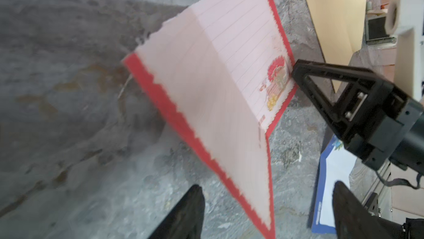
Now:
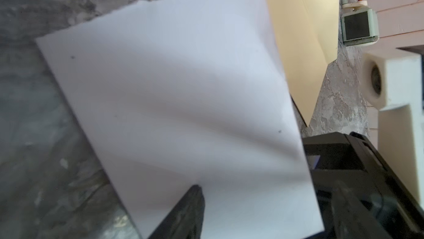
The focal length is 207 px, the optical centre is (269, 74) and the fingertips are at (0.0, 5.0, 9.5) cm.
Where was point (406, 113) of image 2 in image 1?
[411, 35]
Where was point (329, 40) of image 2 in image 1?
[355, 33]
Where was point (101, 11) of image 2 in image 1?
out of view
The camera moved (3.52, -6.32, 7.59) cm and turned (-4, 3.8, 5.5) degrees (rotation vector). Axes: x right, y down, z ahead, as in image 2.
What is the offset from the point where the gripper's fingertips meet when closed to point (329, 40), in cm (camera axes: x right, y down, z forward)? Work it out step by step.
Match in image 1: (355, 33)
Lens distortion: small
Without the rotation = (355, 33) rotated by (4, -3.8, -5.5) degrees = (336, 12)
Parallax in y = 12 - 40 = -28 px
Pixels from centre = 12 - 74 = -62 px
Depth = (focal length × move down - pixels from centre × move ahead) / parallax = (207 × (-6.32) - (-62) × 7.59) / (-28) = (-1308.24 - (-470.58)) / (-28) = -837.66 / (-28) = 29.9 cm
Right of the camera ≈ 8.7 cm
Down from the camera ≈ -4.6 cm
From the fingertips = (right, down, depth) - fingertips = (8.7, -4.6, 29.9) - (0.0, 5.0, 9.5) = (8.7, -9.6, 20.4) cm
Between the fingers? no
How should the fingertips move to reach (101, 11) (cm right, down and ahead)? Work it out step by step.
Match in image 1: out of view, so can't triangulate
Depth ≈ 9.2 cm
Right of the camera = (x - centre x) × depth / focal length = (101 - 269) × 9.2 / 207 = -7.5 cm
Down from the camera = (y - centre y) × depth / focal length = (11 - 74) × 9.2 / 207 = -2.8 cm
From the fingertips = (right, down, depth) - fingertips = (-7.5, -2.8, 9.2) - (0.0, 5.0, 9.5) = (-7.5, -7.8, -0.3) cm
Between the fingers? no
